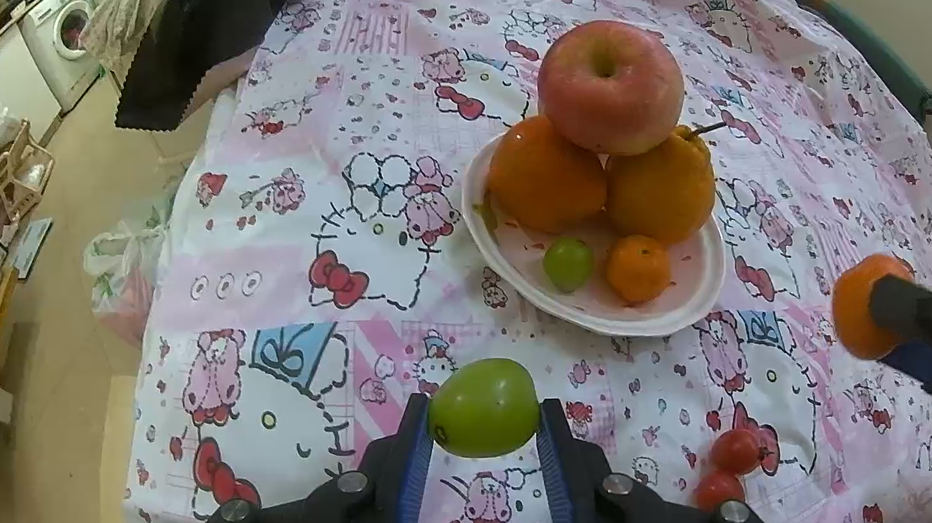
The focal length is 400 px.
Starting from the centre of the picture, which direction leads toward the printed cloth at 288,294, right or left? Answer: left
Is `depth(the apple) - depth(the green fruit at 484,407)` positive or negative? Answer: positive
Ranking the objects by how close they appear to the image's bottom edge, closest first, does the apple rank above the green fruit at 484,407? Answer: no
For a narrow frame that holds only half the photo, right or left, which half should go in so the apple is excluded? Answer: left
